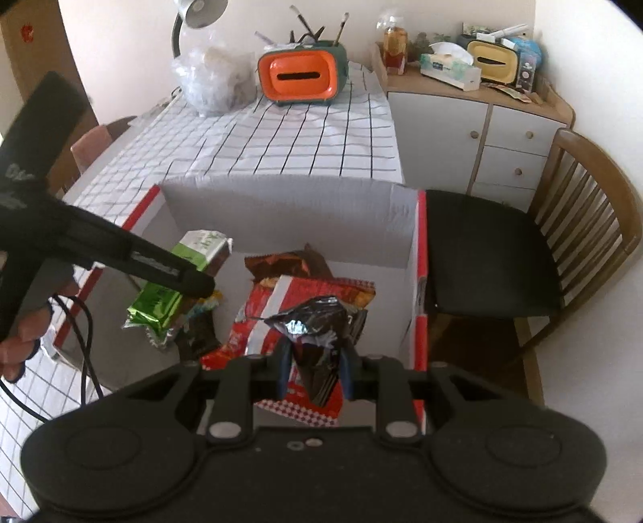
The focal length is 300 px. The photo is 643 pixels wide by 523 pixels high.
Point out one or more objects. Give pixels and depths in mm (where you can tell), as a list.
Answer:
- clear plastic bag [213,81]
- white cabinet [477,131]: 677 mm
- orange tissue holder [299,78]: 571 mm
- crumpled dark foil snack bag [317,330]: 128 mm
- red snack bag [281,306]
- lamp [197,16]

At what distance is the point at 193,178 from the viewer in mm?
282

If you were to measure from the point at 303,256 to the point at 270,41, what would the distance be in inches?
25.61

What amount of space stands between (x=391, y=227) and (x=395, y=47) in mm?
695

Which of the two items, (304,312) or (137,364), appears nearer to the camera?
(304,312)

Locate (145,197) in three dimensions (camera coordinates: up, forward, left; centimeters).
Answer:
(8.3, 27.8, 18.4)

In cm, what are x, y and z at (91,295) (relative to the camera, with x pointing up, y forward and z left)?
(-2.0, 21.4, 20.2)

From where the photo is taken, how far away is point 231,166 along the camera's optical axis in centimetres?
48.7

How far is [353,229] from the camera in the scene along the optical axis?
0.290 m

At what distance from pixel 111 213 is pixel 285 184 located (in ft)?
1.311

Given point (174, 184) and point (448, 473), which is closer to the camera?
point (448, 473)

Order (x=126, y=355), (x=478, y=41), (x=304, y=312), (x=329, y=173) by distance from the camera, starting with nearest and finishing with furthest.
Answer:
(x=304, y=312)
(x=126, y=355)
(x=329, y=173)
(x=478, y=41)

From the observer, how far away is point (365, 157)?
46.0 cm

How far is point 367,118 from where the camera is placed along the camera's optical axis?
1.825 feet

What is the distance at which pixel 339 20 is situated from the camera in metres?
0.720

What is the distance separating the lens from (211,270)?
0.783 feet

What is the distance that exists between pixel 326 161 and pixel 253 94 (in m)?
0.393

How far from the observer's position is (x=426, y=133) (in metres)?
0.718
